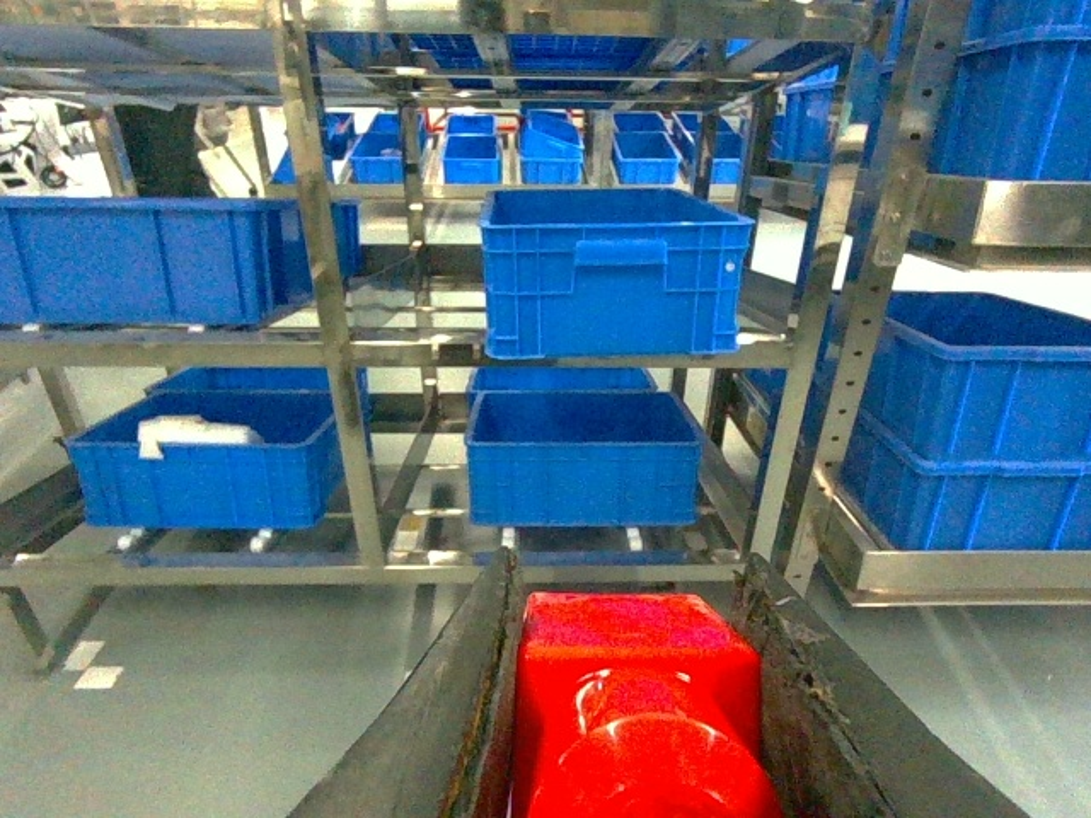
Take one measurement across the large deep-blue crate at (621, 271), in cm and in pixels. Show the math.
Real span: about 30.6 cm
Edges: (484, 275), (739, 269)
Span in the image = sqrt((739 - 484)^2 + (275 - 269)^2) = 255 px
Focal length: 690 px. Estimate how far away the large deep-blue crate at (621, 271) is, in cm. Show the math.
Distance from the camera = focal length * real span / span in the image = 690 * 30.6 / 255 = 82.8 cm
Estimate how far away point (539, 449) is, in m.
1.191
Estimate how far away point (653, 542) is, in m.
1.274
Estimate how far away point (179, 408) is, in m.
1.449
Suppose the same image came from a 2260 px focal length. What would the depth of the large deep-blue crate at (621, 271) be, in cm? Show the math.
Distance from the camera = focal length * real span / span in the image = 2260 * 30.6 / 255 = 271.2 cm
